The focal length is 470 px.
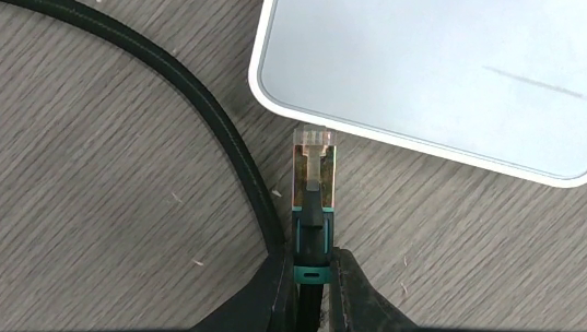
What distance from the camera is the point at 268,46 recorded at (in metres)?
0.125

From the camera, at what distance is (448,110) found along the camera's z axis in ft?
0.416

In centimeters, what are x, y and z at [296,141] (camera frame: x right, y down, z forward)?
(0.1, -0.6, 12.8)

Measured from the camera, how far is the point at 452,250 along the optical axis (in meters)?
0.159

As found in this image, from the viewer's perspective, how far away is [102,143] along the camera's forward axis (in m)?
0.150

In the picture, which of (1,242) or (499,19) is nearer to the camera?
(499,19)

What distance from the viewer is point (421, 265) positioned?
0.159 m

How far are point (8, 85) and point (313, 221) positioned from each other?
0.330 feet

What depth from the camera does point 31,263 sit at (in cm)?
15.2

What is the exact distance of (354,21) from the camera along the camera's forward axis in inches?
4.86

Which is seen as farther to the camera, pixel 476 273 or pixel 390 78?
pixel 476 273

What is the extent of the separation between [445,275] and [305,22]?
0.097 m

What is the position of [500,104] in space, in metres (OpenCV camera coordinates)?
(0.056, -0.017, 0.126)

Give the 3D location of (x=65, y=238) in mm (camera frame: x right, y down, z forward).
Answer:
(-73, 23, 152)

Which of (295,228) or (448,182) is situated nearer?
(295,228)

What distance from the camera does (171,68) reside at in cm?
14.5

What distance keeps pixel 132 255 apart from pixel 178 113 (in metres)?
0.048

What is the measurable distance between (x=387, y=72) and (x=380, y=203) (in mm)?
48

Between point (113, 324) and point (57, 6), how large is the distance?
10.0 cm

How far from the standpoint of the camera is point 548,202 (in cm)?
15.9
